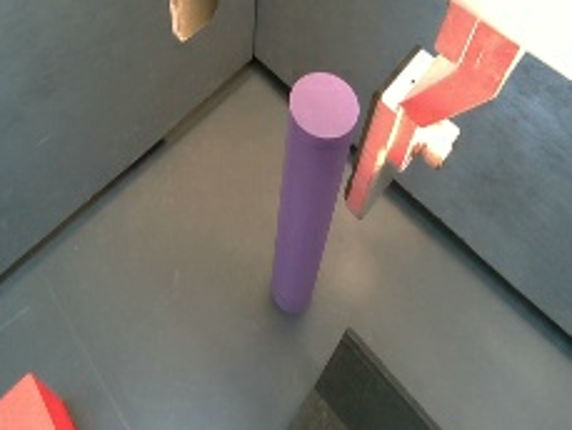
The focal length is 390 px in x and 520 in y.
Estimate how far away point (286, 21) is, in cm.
38.9
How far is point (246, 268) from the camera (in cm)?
30.8
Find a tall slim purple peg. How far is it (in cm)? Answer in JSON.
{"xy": [310, 201], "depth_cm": 20.1}
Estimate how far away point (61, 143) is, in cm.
31.5
